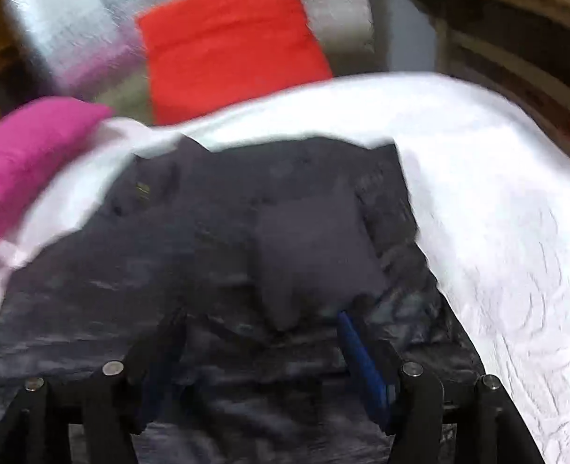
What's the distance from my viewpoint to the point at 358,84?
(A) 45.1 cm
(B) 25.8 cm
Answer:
A
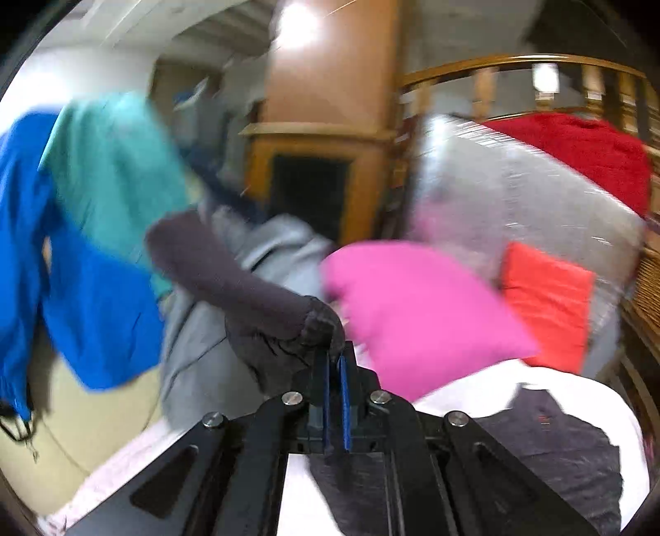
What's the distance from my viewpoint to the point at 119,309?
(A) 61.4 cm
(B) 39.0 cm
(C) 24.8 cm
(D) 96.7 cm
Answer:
C
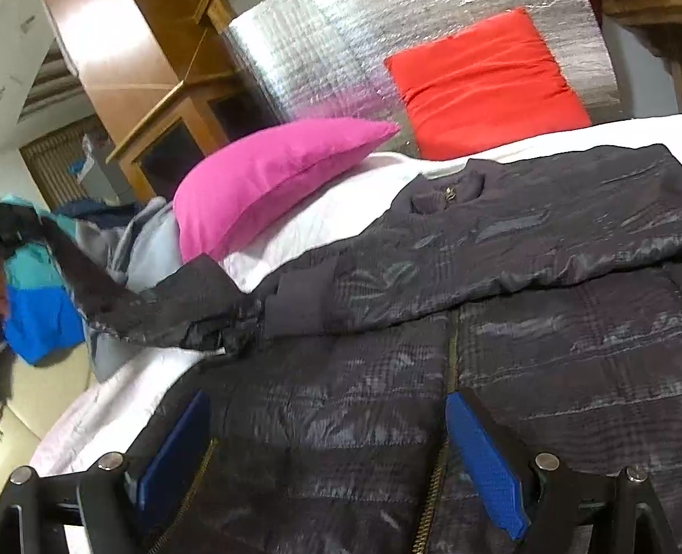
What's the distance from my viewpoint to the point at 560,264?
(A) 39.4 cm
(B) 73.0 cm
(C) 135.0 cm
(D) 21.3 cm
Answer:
D
